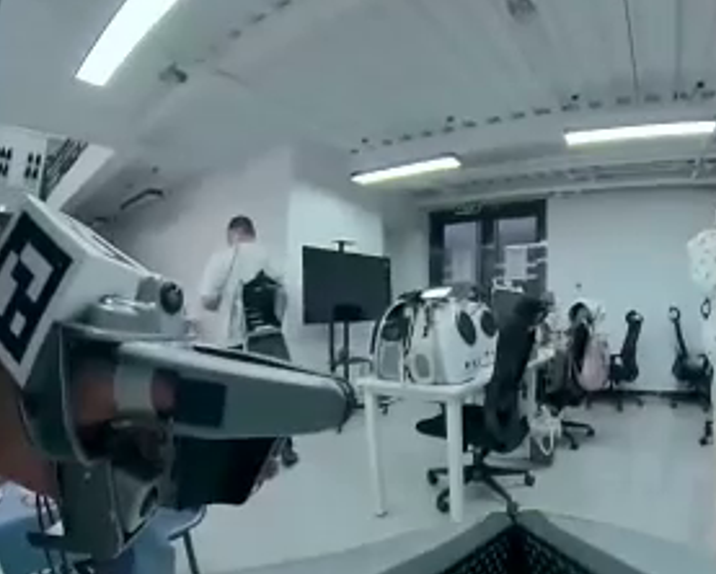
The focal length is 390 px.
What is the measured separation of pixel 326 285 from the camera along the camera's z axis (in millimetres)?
3830

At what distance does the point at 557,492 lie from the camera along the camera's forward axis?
1891 mm

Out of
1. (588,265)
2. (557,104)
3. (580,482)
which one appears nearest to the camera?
(580,482)

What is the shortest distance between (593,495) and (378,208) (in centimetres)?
406.9

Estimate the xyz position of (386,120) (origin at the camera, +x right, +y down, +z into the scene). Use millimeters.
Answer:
(199, -1583, 3721)

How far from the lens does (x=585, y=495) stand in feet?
5.820

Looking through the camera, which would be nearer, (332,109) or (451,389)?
(451,389)

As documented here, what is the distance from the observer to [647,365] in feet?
11.693

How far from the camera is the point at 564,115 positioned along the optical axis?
298.9 cm

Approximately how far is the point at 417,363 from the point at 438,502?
86.7cm

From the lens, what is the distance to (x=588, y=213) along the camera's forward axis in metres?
4.071

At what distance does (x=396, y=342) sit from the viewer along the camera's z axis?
73.89 inches

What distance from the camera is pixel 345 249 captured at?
4249 millimetres

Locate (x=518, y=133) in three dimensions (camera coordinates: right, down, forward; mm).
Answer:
(1375, -1464, 3311)

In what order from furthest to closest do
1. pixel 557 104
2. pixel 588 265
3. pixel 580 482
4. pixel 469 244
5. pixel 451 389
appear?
pixel 469 244
pixel 588 265
pixel 557 104
pixel 580 482
pixel 451 389

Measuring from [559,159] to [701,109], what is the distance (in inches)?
61.36

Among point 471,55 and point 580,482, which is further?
point 471,55

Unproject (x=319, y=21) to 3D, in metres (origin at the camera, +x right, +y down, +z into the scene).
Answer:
(-0.309, -1.448, 2.094)

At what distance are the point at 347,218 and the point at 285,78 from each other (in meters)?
1.845

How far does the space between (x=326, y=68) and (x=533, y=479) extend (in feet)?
10.541

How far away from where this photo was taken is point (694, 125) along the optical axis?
6.590 ft

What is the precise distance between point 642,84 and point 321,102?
2.651 metres
